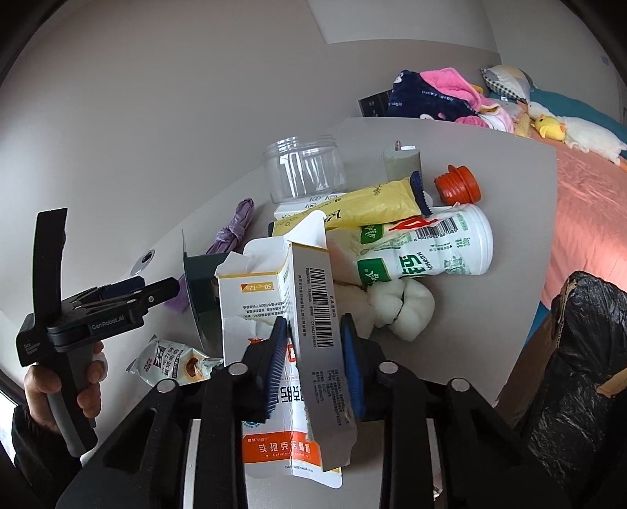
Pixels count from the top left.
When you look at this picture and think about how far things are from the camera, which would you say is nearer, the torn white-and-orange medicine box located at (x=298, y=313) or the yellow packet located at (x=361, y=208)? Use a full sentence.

Depth-wise, of the torn white-and-orange medicine box located at (x=298, y=313) and the yellow packet located at (x=361, y=208), the nearer is the torn white-and-orange medicine box.

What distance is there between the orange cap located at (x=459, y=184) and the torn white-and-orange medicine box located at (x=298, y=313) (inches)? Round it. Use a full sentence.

As the crow flies, the orange cap located at (x=459, y=184) to the torn white-and-orange medicine box located at (x=298, y=313) is 7 in.

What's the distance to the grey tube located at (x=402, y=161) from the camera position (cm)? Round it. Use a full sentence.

The grey tube located at (x=402, y=161) lies at roughly 17 cm from the camera.

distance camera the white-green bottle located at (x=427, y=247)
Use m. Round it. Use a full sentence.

The distance from the camera to the white-green bottle located at (x=427, y=247) is 0.13 m.

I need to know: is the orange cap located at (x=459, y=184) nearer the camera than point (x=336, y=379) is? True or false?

False.

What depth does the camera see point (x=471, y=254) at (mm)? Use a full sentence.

The range from the camera to point (x=471, y=254) is 118 mm.

